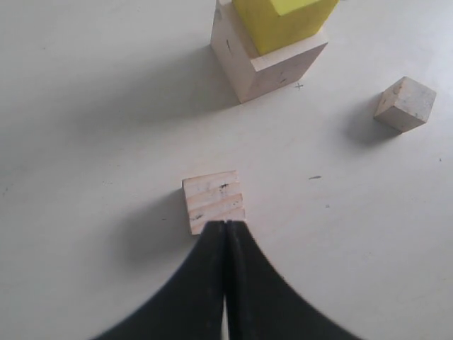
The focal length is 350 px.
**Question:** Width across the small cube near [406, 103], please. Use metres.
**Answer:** Close to 0.054 metres.

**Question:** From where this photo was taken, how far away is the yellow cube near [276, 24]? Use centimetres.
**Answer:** Maybe 26.9 centimetres.

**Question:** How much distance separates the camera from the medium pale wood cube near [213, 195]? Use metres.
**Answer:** Somewhere near 0.305 metres.

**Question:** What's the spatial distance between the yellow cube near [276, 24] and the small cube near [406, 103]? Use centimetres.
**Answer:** approx 18.2 centimetres

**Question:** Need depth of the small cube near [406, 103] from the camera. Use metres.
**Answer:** 0.363 metres or so.

